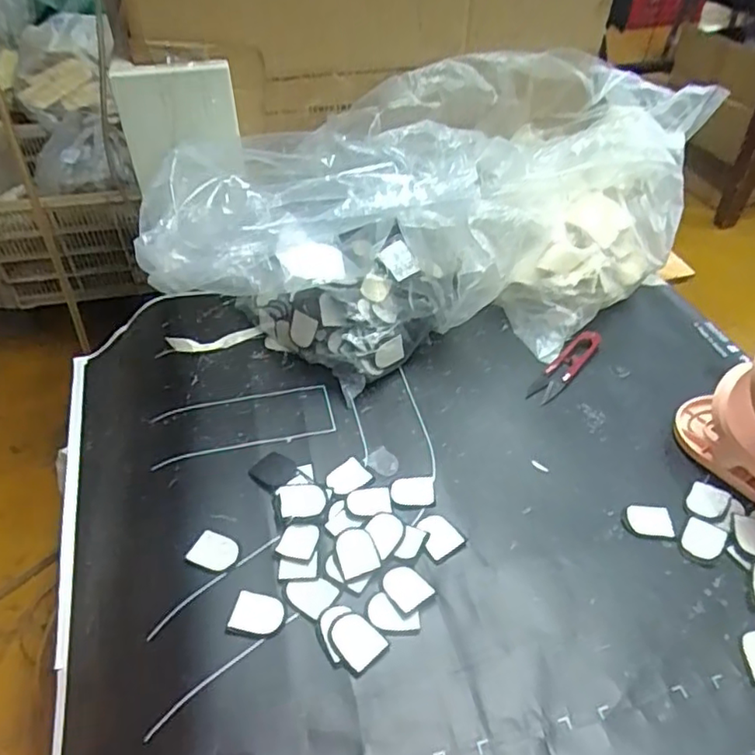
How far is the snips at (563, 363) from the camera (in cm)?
53.8
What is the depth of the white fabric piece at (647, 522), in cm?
42.7
